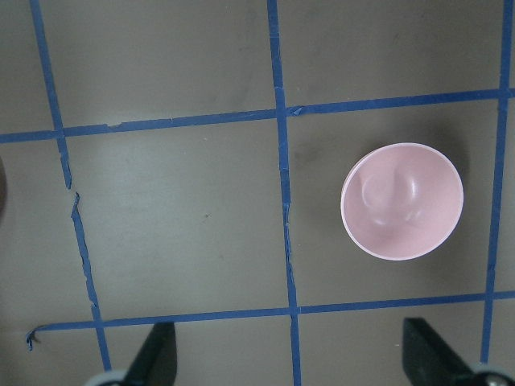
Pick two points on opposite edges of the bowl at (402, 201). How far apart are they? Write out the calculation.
Actual span ≈ 11.7 cm
Edges: (401, 143), (401, 260)
Span in pixels = 260 - 143 = 117 px
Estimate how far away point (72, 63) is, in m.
0.388
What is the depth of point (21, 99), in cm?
39.7
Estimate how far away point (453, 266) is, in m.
0.437
